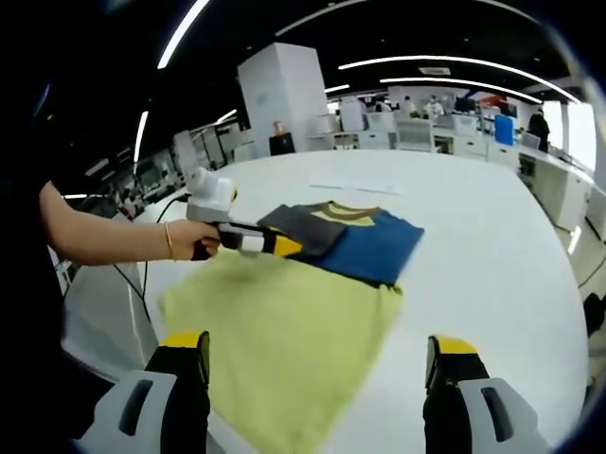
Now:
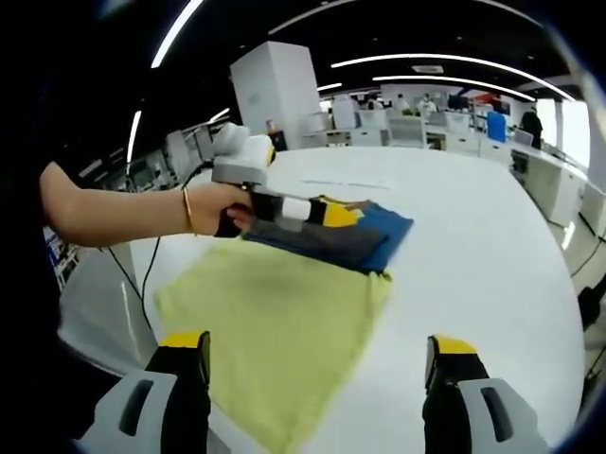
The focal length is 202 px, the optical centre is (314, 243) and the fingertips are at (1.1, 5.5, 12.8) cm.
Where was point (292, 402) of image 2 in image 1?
[297, 413]
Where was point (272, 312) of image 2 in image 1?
[276, 323]
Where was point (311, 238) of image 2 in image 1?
[318, 248]
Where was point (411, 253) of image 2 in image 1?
[421, 262]
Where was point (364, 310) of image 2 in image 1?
[373, 323]
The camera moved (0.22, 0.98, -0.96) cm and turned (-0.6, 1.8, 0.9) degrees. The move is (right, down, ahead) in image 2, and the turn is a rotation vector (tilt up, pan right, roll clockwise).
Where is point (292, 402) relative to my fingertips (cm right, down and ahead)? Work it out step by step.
In image 1: (297, 413)
Lens distortion: too large to triangulate
Depth ≈ 14.1 cm
Right of the camera ≈ -2.0 cm
Down from the camera ≈ 14.6 cm
Offset = (right, down, depth) − fingertips = (-2.0, 14.6, 14.1) − (1.1, 5.5, 12.8) = (-3.1, 9.1, 1.3) cm
Is that point where the fingertips would close? no
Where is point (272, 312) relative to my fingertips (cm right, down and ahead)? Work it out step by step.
In image 1: (276, 323)
Lens distortion: too large to triangulate
Depth ≈ 23.6 cm
Right of the camera ≈ -5.2 cm
Down from the camera ≈ 8.6 cm
Offset = (right, down, depth) − fingertips = (-5.2, 8.6, 23.6) − (1.1, 5.5, 12.8) = (-6.3, 3.1, 10.8) cm
Is that point where the fingertips would close? no
